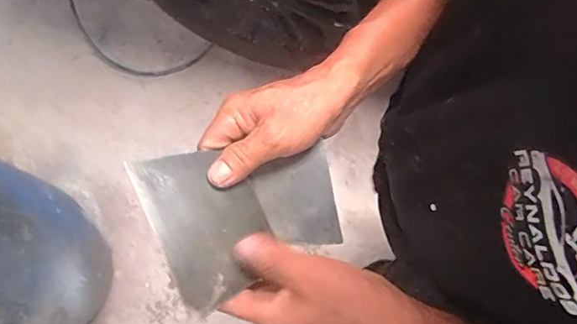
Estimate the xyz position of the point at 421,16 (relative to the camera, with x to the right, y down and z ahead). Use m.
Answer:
(0.111, -0.122, 0.403)

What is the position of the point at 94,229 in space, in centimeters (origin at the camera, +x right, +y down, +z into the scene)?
(-48.9, 17.0, 122.0)

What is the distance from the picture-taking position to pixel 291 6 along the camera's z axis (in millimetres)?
1300

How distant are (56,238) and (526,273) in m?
0.990

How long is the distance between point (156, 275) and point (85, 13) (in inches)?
37.40

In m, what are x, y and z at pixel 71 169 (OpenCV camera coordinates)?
(-0.665, 0.025, 1.488)

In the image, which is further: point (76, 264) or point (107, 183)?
point (107, 183)

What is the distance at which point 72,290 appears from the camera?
1106 mm

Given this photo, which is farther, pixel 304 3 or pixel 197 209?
pixel 304 3

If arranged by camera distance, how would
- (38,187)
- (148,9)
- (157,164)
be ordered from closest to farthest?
(157,164) → (38,187) → (148,9)

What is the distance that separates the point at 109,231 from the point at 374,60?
1254 mm

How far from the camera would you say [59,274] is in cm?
104.6

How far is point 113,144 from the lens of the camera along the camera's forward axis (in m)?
1.525

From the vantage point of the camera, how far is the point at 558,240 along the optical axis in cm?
23.4

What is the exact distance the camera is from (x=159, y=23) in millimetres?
1639

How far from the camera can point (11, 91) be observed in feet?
5.334

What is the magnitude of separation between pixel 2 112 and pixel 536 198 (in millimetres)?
1705

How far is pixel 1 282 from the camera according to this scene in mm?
882

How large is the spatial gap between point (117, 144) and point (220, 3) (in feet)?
1.813

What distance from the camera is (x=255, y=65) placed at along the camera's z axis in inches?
63.92

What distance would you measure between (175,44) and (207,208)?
1.347 meters

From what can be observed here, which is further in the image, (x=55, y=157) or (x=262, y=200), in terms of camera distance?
(x=55, y=157)

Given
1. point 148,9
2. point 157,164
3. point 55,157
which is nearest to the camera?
point 157,164
